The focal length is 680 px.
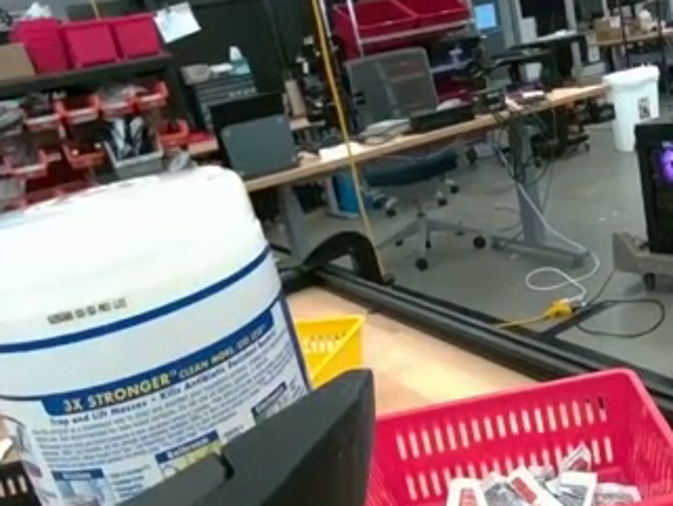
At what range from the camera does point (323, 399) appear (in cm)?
9.0

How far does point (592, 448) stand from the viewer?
1.117ft

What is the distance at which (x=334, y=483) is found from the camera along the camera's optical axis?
0.08 meters

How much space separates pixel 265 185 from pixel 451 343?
1.58 metres

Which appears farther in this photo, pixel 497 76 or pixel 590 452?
pixel 497 76

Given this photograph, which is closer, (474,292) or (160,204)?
(160,204)

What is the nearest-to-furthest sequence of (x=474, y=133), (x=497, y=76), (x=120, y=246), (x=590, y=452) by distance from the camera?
(x=120, y=246) < (x=590, y=452) < (x=474, y=133) < (x=497, y=76)

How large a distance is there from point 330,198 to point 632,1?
102.45 inches

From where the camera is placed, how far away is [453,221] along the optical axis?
3.58 meters

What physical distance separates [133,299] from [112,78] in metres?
1.91

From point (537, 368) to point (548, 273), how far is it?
2.35 m

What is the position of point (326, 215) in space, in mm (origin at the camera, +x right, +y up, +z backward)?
(-35, 187, -3480)

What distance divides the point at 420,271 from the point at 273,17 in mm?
1818

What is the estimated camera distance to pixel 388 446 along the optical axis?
1.219 ft

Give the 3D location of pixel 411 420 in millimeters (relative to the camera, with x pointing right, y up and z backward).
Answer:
(42, -93, -371)

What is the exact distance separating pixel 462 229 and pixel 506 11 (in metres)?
1.98

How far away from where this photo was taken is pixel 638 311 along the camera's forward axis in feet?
7.09

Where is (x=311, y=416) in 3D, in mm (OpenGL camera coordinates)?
(-3, -20, -85)

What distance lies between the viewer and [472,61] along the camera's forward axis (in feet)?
10.60

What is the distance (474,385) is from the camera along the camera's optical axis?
48.7cm

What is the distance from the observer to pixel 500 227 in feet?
10.83

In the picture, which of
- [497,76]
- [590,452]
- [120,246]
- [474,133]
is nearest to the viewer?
[120,246]

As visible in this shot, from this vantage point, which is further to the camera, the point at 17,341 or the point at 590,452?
the point at 590,452
